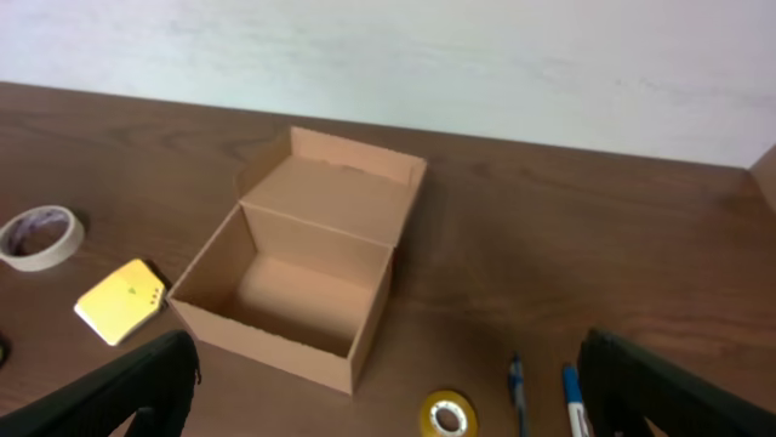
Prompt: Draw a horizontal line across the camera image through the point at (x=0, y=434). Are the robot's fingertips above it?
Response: Yes.

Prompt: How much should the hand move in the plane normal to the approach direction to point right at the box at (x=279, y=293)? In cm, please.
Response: Move 13.4 cm left and 22.2 cm down.

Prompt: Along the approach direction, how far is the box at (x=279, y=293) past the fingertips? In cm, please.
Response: Roughly 33.7 cm.

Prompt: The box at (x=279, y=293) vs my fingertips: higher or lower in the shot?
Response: The box at (x=279, y=293) is higher in the shot.

